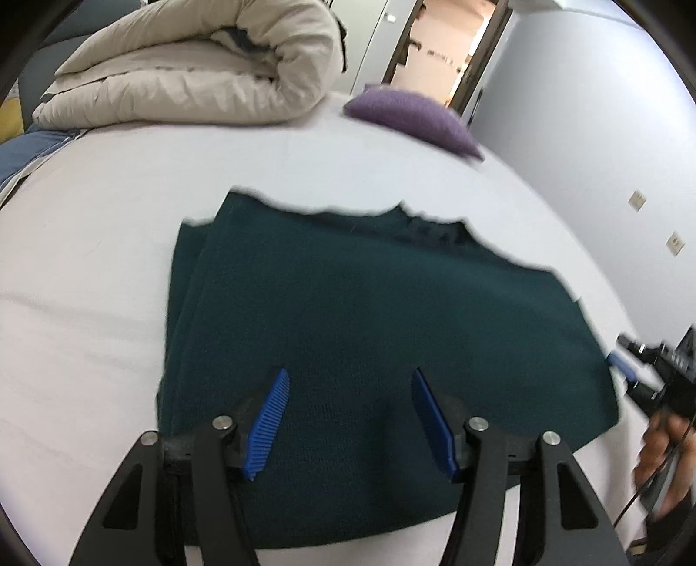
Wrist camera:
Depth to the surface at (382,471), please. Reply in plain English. The depth is 120 mm.
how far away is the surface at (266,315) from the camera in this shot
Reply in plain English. I'd estimate 161 mm.
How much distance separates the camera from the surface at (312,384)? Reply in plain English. Its depth is about 141 mm.
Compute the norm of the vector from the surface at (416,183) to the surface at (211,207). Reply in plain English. 329 mm
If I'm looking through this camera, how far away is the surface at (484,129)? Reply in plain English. Around 2004 mm.
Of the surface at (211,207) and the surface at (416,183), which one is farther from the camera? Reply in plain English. The surface at (416,183) is more distant.
